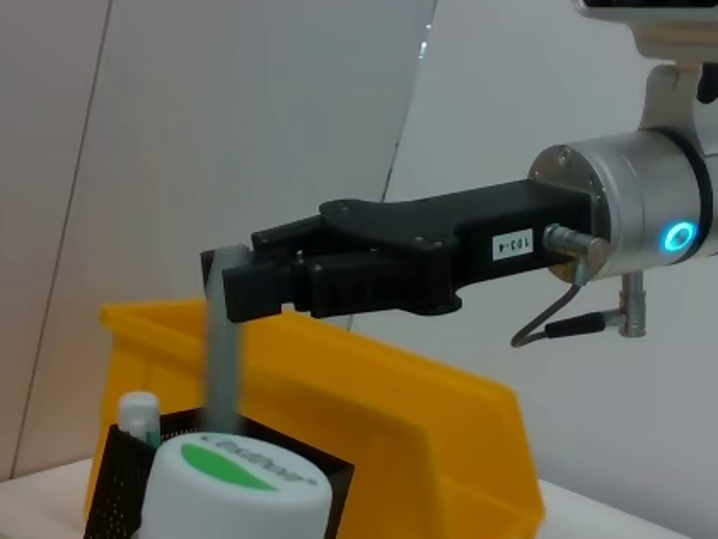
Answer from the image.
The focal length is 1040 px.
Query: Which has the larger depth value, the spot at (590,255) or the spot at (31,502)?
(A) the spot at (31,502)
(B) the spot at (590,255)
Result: A
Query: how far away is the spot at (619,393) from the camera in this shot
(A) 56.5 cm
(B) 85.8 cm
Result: B
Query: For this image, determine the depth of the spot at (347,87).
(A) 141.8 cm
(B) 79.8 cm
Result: B
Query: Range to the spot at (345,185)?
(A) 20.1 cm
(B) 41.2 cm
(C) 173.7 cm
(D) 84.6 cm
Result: D
